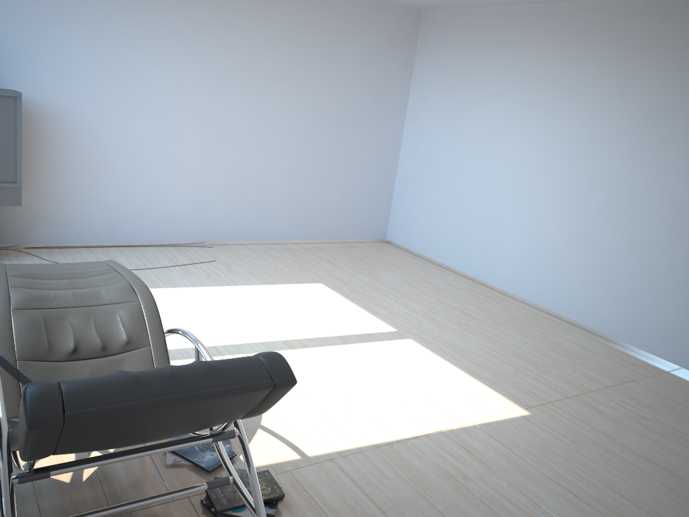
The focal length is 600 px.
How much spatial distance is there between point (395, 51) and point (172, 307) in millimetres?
4353

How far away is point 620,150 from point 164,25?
4383mm

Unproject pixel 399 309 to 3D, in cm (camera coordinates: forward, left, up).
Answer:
(543, -50, -46)

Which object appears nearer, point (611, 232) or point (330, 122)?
point (611, 232)

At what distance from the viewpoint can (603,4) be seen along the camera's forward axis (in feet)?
17.6

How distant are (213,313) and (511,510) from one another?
273cm

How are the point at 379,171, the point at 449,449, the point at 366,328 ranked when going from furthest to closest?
the point at 379,171 → the point at 366,328 → the point at 449,449

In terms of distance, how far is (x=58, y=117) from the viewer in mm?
5466

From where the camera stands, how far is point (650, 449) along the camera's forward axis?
3578 millimetres

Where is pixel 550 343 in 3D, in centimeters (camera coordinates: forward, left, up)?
(512, -177, -73)

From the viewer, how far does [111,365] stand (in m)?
2.68

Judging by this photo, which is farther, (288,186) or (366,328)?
(288,186)

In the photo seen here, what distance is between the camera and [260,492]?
83.8 inches

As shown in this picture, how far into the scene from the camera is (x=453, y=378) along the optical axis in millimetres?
4155

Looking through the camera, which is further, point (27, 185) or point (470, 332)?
point (27, 185)

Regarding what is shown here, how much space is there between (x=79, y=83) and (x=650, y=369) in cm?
556

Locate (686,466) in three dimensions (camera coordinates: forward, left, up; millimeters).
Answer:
(3448, -1977, -1200)

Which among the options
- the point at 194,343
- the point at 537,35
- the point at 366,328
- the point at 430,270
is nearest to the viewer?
the point at 194,343

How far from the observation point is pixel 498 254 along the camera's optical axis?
645 centimetres

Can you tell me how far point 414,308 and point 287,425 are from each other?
248cm

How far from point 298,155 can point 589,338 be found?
3.69 m

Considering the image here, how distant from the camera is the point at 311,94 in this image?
6816 millimetres

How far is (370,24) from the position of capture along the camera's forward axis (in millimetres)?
6970
